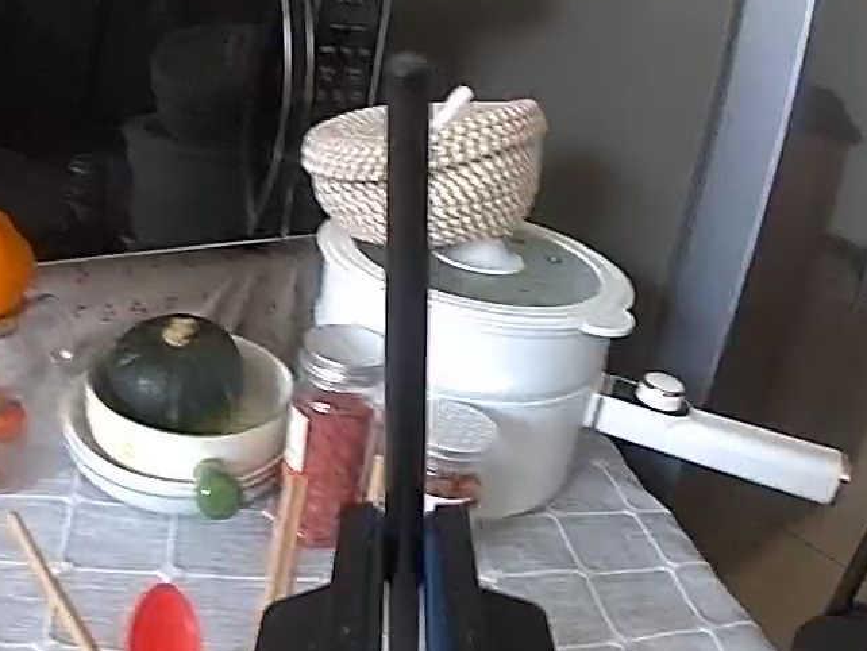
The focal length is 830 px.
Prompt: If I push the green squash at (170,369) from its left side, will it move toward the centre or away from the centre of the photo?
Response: toward the centre

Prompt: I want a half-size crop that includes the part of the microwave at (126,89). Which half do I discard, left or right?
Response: right

